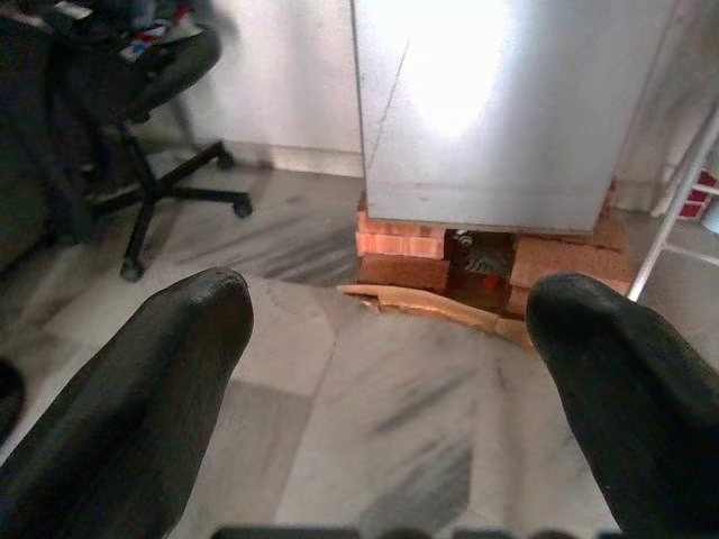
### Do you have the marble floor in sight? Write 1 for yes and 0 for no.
1

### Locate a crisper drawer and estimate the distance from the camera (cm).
I can't find the crisper drawer in this picture.

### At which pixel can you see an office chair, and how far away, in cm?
(180, 70), 99 cm

